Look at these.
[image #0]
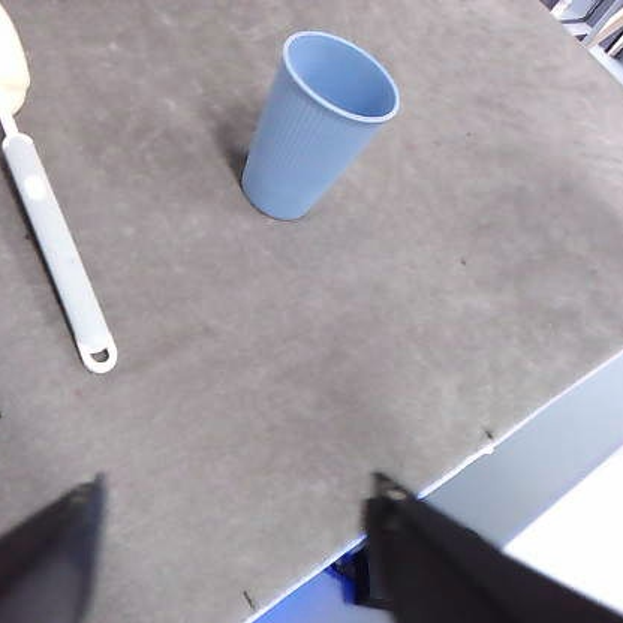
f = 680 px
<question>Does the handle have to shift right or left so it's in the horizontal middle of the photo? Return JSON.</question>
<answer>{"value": "right"}</answer>
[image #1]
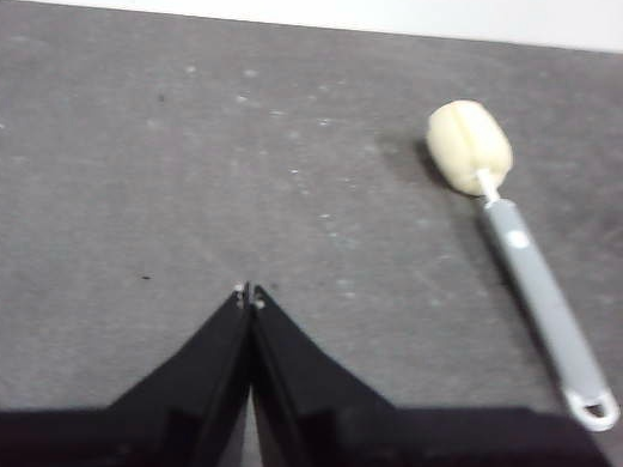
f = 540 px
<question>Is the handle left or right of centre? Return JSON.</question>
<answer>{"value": "right"}</answer>
